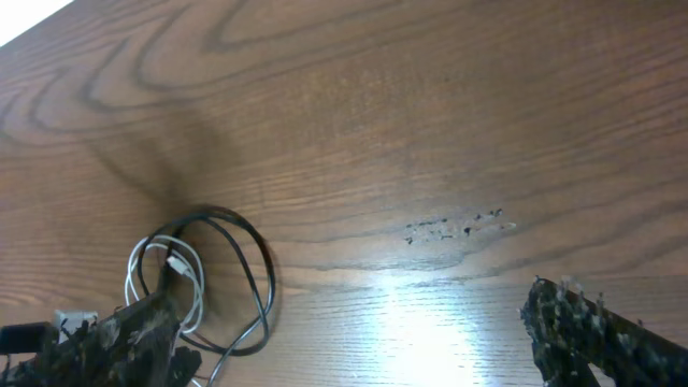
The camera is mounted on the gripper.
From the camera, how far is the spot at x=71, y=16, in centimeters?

~39.3 cm

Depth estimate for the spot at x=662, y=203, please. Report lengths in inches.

~8.4 in

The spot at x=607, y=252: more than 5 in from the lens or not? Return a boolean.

true

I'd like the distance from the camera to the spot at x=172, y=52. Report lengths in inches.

~13.6 in

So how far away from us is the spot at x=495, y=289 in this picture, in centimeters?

~25.9 cm

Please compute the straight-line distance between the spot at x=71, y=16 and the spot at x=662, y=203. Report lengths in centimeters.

~57.5 cm

